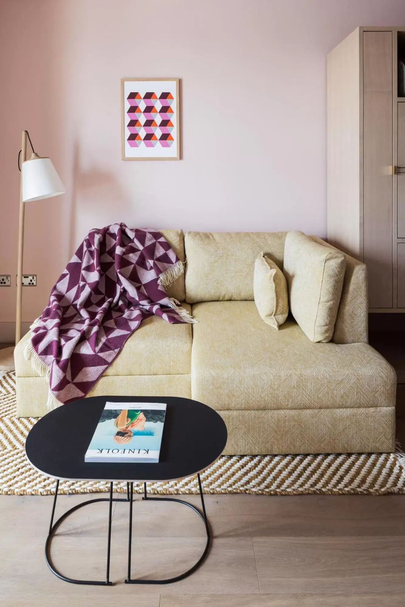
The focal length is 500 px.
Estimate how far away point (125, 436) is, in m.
1.455
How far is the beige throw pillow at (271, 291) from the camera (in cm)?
244.9
